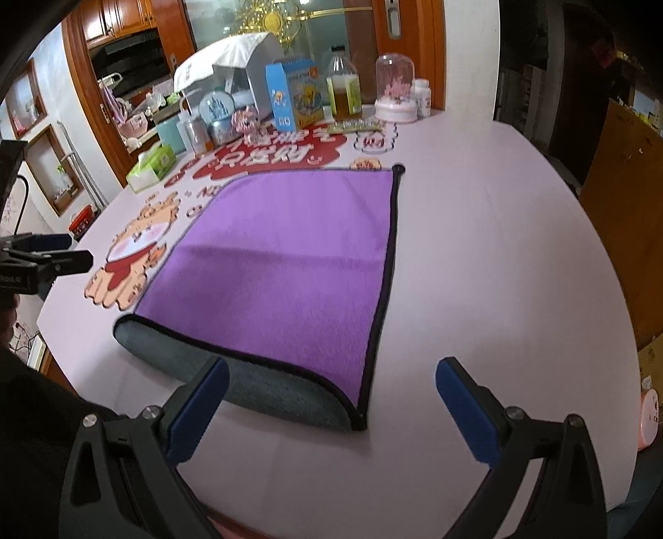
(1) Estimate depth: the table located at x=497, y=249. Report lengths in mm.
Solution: about 243mm
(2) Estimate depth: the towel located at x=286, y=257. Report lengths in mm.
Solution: about 267mm
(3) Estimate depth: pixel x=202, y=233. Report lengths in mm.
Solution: about 316mm
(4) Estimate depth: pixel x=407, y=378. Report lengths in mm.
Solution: about 182mm
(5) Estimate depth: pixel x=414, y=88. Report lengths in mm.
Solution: about 446mm
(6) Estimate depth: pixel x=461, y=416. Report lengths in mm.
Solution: about 81mm
